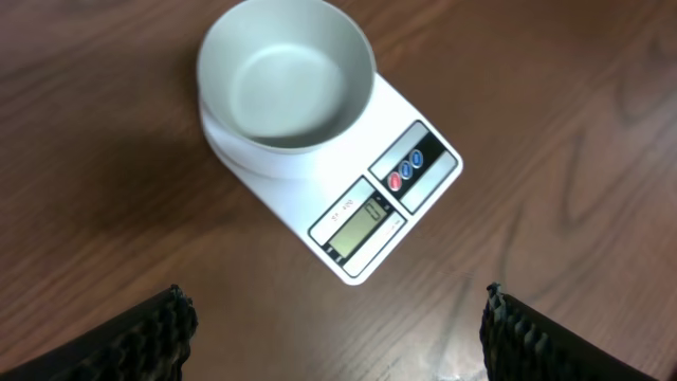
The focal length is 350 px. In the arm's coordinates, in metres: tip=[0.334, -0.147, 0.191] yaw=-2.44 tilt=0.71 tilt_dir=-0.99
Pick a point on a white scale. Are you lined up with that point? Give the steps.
White scale: at (349, 192)
Going straight down, the gripper lands at: (314, 290)
Offset right in the picture: about 0.026 m
Offset up in the picture: about 0.079 m
Picture right, in the arm's axes = (cos(yaw), sin(yaw)) = (cos(-2.44), sin(-2.44)) = (-0.764, -0.645)
Picture up, in the arm's axes = (-sin(yaw), cos(yaw)) = (0.645, -0.764)
Move = offset right * picture right + offset up * picture up = 0.026 * (-0.764, -0.645) + 0.079 * (0.645, -0.764) = (0.031, -0.077) m
Target = tip + move = (0.334, -0.147) + (0.031, -0.077) = (0.365, -0.224) m
Distance to move = sqrt(0.031^2 + (-0.077)^2) = 0.083 m
Lined up (within 0.02 m)? 0.083 >= 0.02, so no
